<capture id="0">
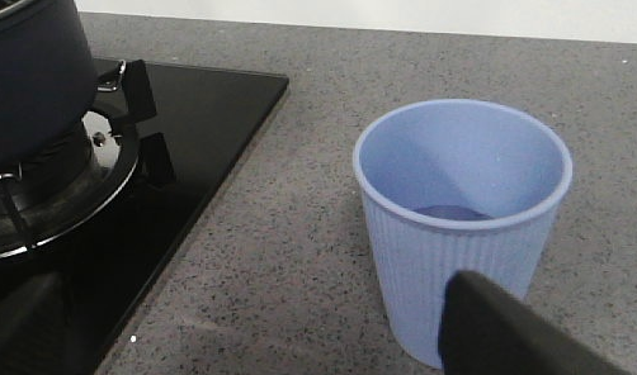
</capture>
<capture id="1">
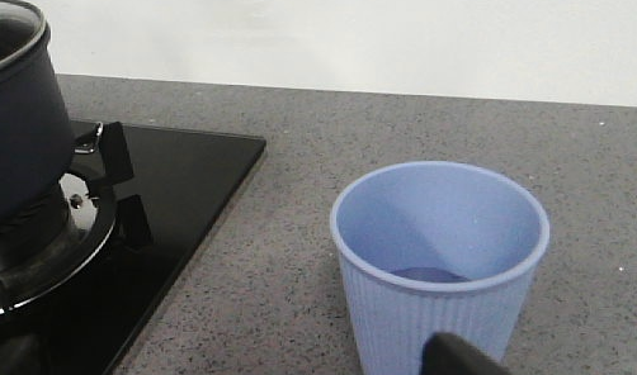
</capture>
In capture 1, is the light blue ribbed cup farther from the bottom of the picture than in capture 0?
no
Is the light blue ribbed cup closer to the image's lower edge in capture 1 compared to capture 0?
yes
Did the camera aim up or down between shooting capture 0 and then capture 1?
up
